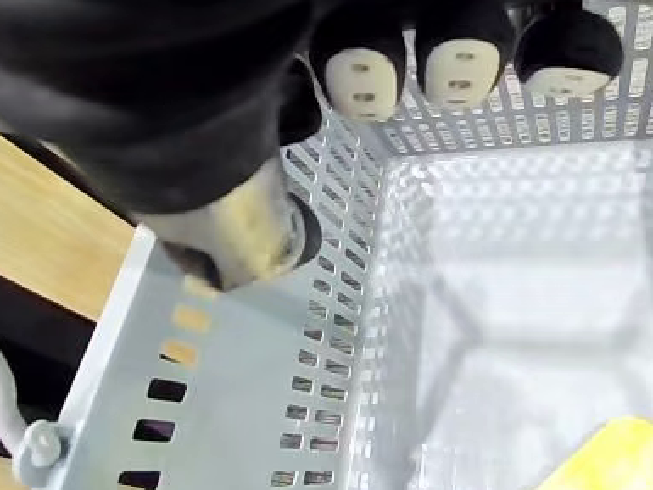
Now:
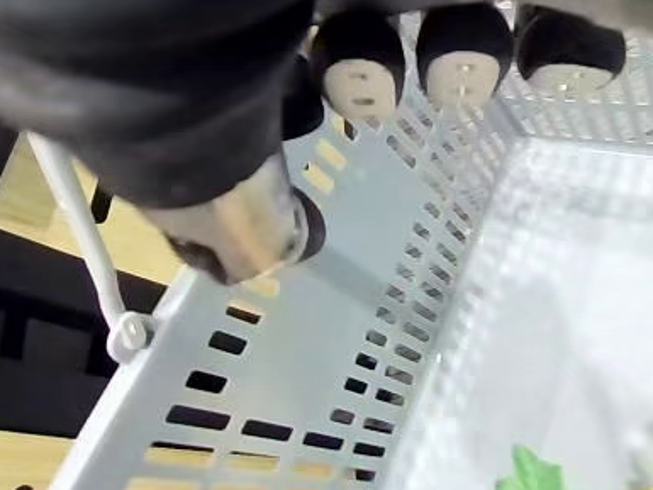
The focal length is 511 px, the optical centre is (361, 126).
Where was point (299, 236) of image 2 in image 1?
on the gripper
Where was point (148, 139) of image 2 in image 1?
on the gripper
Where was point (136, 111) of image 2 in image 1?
on the gripper
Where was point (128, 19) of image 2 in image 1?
on the gripper
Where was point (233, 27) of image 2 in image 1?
on the gripper
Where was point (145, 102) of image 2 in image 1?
on the gripper
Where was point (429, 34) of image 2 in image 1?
on the gripper
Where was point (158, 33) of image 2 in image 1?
on the gripper
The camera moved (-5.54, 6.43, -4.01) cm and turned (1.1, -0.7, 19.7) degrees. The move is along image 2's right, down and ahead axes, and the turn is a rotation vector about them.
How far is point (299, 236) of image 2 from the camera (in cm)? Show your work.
In image 1: it moves with the camera, so can't triangulate
Estimated depth ~ 11.2 cm
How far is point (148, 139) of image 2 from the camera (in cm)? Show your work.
In image 1: it moves with the camera, so can't triangulate
Estimated depth ~ 6.1 cm
